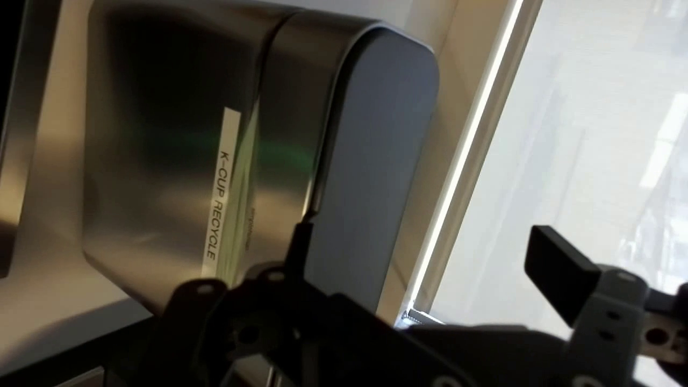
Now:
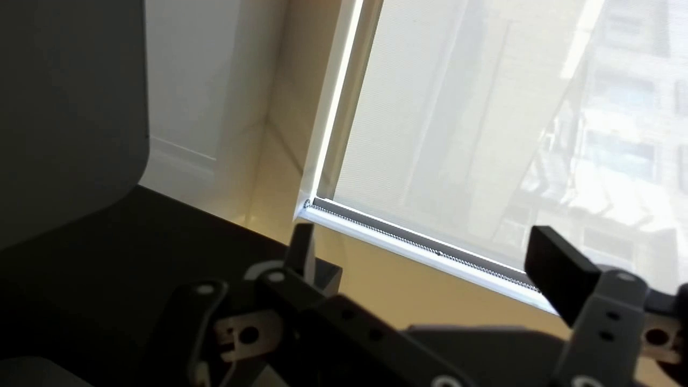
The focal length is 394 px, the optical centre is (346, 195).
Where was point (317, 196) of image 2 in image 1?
[413, 308]
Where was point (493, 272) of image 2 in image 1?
out of view
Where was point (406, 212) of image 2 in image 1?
hidden
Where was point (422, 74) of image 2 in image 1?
[523, 210]
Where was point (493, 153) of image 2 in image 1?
hidden
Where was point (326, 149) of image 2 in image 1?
[426, 265]
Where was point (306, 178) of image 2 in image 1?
[408, 292]
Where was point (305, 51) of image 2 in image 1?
[419, 184]
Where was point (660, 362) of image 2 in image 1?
on the gripper
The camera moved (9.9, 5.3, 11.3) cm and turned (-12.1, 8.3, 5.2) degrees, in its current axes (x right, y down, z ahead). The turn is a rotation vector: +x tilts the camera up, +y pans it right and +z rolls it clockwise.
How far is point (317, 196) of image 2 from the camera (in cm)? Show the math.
In image 1: (413, 308)
Lens distortion: small
With the camera's turn undone = (413, 308) rotated by (12.1, -8.3, -5.2) degrees = (360, 217)
Shift in x = 360 − 317 = 43 px
Pixels from centre = 360 − 346 = 14 px
Depth = (focal length × move right − pixels from centre × move ahead) / shift = (394 × 9.9 − 14 × 11.3) / 43 = (3900.6 − 158.2) / 43 = 3742.4 / 43 = 87.0 cm
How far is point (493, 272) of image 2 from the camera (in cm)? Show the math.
In image 1: out of view, so can't triangulate
Depth ≈ 77.9 cm
